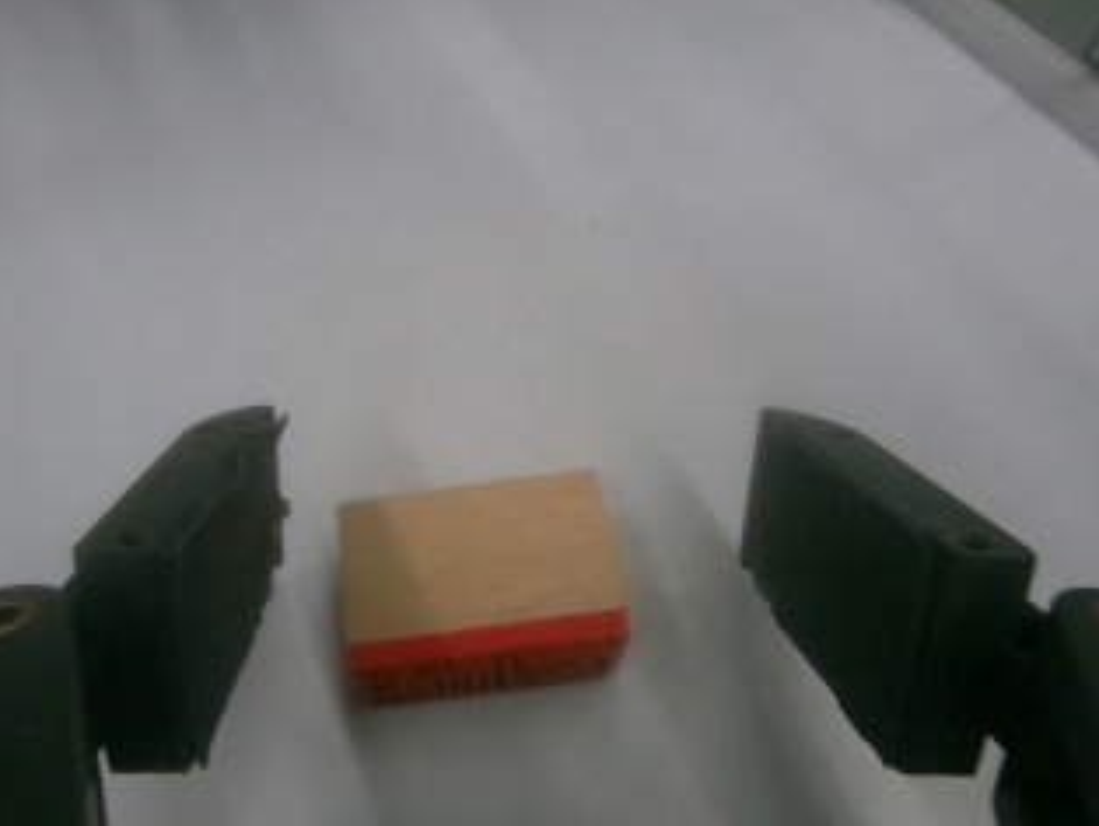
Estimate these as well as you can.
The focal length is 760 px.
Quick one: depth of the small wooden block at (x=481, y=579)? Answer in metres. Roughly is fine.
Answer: 0.10
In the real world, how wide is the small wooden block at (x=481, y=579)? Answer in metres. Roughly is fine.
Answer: 0.04
